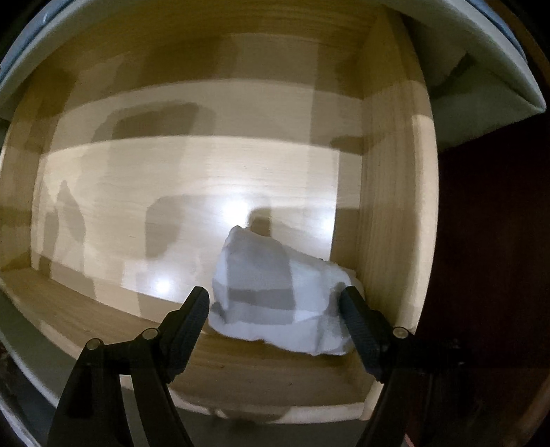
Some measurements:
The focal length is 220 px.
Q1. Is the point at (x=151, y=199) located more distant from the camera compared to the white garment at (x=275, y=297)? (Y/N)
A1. Y

